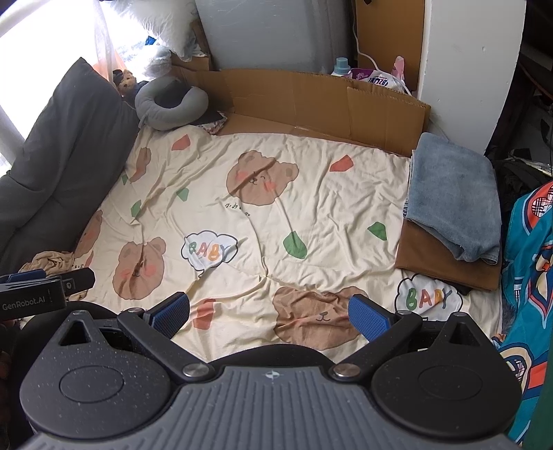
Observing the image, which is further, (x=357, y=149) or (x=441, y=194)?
(x=357, y=149)

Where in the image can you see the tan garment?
(48, 260)

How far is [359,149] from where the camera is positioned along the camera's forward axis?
0.74 m

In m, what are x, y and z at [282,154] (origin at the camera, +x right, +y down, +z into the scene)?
(0.029, -0.252, 0.786)

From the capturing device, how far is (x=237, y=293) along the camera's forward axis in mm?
563

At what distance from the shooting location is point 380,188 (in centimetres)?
65.6

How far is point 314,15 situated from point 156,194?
0.77m

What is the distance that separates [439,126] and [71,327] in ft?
2.68

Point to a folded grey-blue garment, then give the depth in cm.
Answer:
(453, 193), 45.2 cm

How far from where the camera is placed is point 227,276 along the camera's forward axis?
59.9 cm

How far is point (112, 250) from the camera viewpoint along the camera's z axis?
71.3cm

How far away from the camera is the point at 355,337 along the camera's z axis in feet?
1.55

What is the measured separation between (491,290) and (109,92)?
4.469 ft

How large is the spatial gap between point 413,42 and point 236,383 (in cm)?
104.4

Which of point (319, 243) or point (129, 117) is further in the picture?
point (129, 117)

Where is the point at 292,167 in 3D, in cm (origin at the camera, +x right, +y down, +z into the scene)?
(5.7, -20.2, 75.3)

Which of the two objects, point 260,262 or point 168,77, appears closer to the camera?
point 260,262

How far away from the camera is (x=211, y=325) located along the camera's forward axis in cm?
54.5

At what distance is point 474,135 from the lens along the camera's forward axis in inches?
20.38
